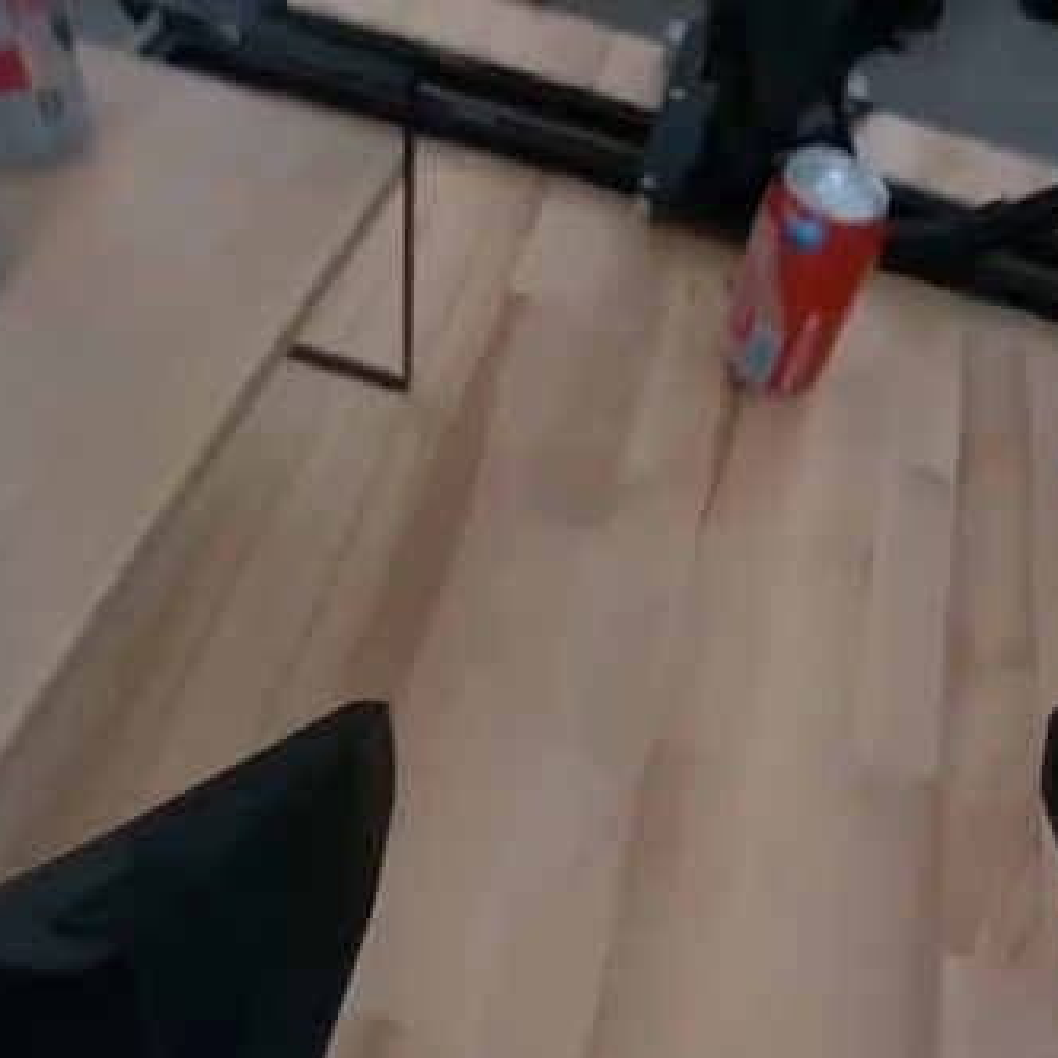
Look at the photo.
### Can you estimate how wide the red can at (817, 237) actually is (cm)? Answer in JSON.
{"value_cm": 6.1}

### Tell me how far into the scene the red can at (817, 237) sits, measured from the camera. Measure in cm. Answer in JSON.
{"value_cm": 50.2}

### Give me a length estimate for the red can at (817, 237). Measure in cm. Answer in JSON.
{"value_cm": 13.0}

